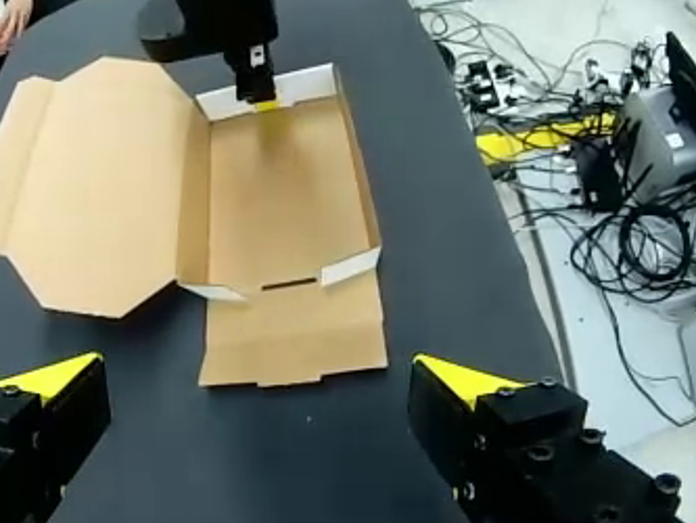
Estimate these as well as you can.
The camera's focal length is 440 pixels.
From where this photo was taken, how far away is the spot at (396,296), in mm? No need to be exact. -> 331 millimetres
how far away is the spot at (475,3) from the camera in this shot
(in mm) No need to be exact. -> 1529 millimetres
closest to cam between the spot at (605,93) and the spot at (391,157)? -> the spot at (391,157)
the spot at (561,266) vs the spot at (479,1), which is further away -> the spot at (479,1)
